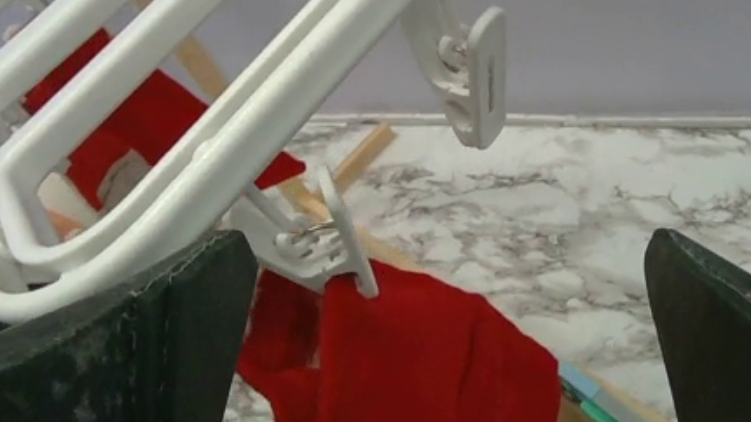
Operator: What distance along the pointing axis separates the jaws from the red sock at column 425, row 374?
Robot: 1.1 cm
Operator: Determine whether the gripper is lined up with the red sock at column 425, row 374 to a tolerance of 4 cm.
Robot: no
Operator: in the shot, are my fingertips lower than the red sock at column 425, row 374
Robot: no
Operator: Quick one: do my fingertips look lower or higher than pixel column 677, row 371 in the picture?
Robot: higher
